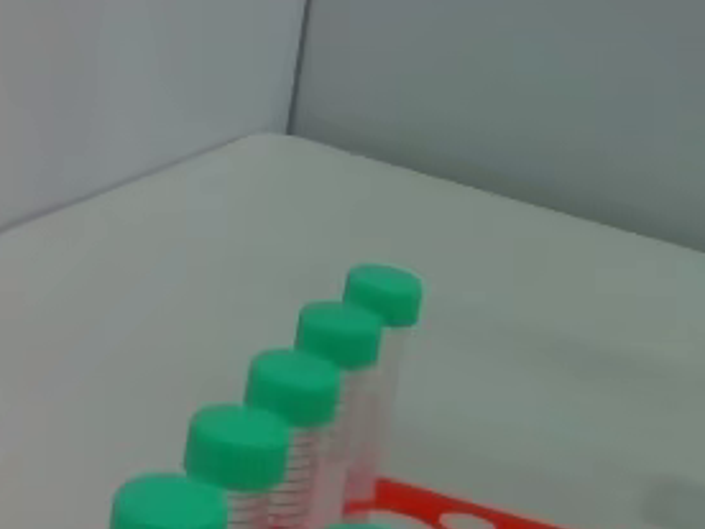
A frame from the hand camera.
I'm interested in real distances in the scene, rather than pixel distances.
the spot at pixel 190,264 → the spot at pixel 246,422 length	42 cm
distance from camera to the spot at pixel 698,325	79 cm
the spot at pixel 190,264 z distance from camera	74 cm
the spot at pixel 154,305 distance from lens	69 cm
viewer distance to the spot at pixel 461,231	87 cm
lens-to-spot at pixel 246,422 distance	32 cm
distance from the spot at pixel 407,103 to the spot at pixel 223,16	15 cm
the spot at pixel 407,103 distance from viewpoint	97 cm
